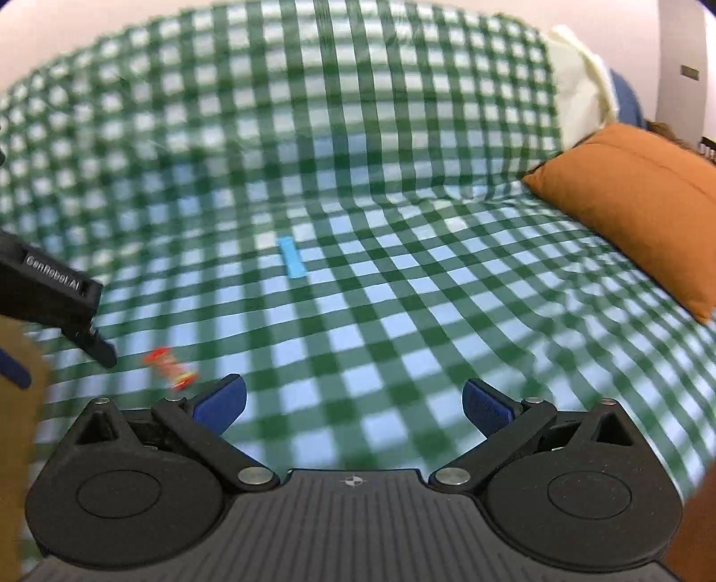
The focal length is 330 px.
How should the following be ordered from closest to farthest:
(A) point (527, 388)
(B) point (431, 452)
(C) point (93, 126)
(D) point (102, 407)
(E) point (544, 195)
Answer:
(D) point (102, 407) < (B) point (431, 452) < (A) point (527, 388) < (C) point (93, 126) < (E) point (544, 195)

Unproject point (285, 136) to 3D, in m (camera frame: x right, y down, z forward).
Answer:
(-0.119, -0.280, 0.518)

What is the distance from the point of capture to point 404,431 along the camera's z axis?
0.259 meters

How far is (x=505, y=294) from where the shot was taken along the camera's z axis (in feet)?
1.301

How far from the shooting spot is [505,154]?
1.996ft

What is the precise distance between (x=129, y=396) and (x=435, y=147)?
62.4cm

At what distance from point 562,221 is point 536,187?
0.118 metres

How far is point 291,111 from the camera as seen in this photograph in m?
0.502

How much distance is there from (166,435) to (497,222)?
0.581 meters

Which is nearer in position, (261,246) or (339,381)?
(339,381)

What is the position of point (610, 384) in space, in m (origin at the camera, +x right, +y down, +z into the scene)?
(0.274, 0.091, 0.273)

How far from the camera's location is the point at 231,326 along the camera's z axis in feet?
1.209

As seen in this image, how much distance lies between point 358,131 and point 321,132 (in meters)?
0.065

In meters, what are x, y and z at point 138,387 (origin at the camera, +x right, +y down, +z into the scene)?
(-0.229, 0.094, 0.292)

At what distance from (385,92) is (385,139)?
0.304 feet

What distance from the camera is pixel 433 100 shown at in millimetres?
540

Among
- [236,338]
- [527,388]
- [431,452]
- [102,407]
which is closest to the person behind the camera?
[102,407]

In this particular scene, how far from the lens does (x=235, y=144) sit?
1.646 ft

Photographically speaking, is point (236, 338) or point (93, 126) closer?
point (236, 338)

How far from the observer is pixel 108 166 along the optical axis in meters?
0.444

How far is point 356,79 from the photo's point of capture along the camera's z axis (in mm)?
500

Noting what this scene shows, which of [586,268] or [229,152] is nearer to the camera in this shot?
[586,268]

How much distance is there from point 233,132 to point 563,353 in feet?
1.910
